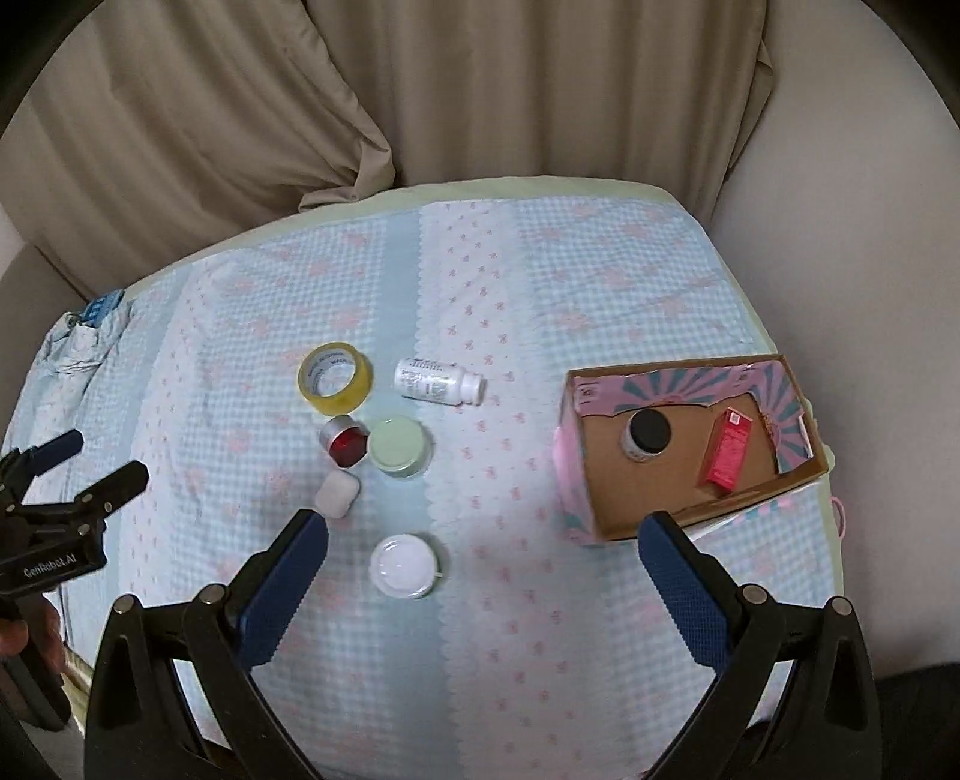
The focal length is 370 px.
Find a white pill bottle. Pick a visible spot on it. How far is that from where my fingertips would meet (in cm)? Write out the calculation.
Where the fingertips would meet: at (483, 511), depth ≈ 12.9 cm
White pill bottle: at (425, 380), depth ≈ 43.8 cm
Ahead = object depth − fingertip depth = 43.8 − 12.9 = 30.9 cm
Right of the fingertips ≈ -6.7 cm
Down from the fingertips ≈ -7.2 cm
Distance = √(ahead² + right² + down²) = √(30.9² + (-6.7)² + (-7.2)²) = 32.4 cm
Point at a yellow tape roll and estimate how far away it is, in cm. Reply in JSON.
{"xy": [335, 353], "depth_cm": 48.0}
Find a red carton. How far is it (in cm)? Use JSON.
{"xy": [725, 456], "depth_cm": 36.5}
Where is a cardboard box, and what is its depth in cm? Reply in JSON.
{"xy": [608, 491], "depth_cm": 40.0}
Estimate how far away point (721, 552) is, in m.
0.349
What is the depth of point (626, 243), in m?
0.576
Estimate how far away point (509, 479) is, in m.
0.421
